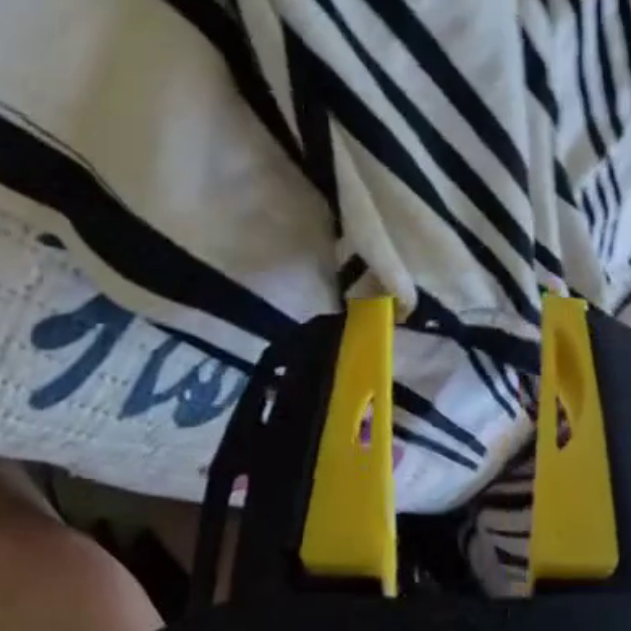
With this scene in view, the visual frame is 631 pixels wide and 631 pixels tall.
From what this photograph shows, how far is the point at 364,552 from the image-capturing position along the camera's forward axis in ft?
0.22

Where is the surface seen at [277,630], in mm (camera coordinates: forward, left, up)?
(54, 8, -41)

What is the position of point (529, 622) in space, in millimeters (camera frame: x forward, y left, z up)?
(45, -23, -39)

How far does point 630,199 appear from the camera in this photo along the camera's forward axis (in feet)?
1.20

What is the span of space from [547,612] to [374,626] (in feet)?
0.07

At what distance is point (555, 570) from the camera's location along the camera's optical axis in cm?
5.5

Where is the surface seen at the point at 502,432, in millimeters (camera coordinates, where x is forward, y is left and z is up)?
(574, -247, -165)

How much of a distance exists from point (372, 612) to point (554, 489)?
0.04 m

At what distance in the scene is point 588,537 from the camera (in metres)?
0.06

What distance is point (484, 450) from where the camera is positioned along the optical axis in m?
0.60

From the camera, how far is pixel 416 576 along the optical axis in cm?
81.6

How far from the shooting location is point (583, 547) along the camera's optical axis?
0.06m

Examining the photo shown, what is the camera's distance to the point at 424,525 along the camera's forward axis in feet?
2.69

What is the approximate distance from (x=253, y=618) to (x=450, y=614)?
0.087 ft

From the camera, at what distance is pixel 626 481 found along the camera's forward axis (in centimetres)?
6.1
